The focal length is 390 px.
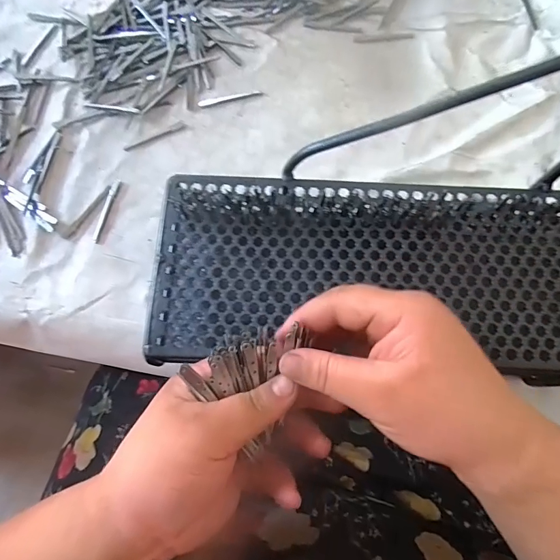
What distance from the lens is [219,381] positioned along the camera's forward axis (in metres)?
0.22

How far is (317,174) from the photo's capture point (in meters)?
0.39

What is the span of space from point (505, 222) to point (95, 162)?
0.38 metres

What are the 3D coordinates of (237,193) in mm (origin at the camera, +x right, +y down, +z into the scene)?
(-34, -69, 313)

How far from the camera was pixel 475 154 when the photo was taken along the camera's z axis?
1.307 feet

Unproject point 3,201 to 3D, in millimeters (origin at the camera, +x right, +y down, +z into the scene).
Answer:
(-269, -76, 379)

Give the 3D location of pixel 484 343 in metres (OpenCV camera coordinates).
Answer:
(0.148, 0.046, 0.283)

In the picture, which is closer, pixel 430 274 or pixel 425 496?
pixel 430 274

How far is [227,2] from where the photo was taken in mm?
455

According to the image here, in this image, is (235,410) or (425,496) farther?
(425,496)

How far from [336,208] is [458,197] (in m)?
0.10

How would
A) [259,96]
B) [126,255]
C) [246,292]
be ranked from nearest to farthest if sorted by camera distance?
[246,292]
[126,255]
[259,96]

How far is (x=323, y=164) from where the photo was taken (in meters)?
0.39

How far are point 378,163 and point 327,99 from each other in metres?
0.09

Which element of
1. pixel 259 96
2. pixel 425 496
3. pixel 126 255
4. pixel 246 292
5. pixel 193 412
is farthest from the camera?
pixel 259 96

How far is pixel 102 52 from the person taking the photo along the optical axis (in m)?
0.43

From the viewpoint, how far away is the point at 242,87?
0.42 metres

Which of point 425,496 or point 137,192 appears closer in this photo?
point 425,496

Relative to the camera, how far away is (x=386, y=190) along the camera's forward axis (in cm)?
31.3

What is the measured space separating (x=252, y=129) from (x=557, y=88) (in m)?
0.34

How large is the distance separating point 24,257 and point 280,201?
0.25m

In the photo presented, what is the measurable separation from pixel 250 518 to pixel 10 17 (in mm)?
577

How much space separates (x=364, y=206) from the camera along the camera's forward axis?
30.9 centimetres
